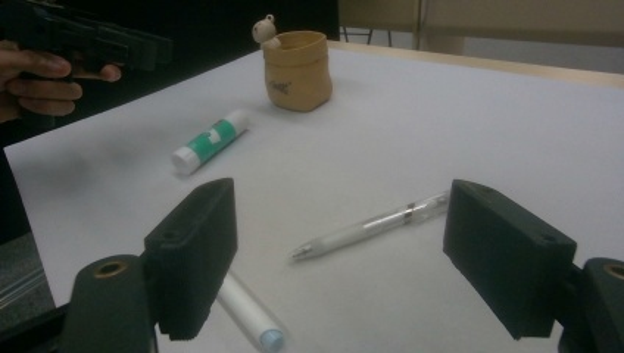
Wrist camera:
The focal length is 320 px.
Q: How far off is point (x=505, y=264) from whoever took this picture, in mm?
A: From the viewpoint of this photo, point (x=505, y=264) is 75 millimeters away.
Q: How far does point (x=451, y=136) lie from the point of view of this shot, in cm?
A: From where the picture was taken, point (x=451, y=136) is about 31.1 centimeters away.
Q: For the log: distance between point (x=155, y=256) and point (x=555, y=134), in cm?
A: A string stretched from point (x=155, y=256) to point (x=555, y=134) would measure 34.4 centimeters.
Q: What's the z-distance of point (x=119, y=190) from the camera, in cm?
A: The camera sees point (x=119, y=190) at a depth of 31.3 centimeters.
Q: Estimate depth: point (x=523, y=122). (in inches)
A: From where the picture was taken, point (x=523, y=122) is about 12.3 inches away.
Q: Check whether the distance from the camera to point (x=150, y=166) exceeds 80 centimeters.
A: No
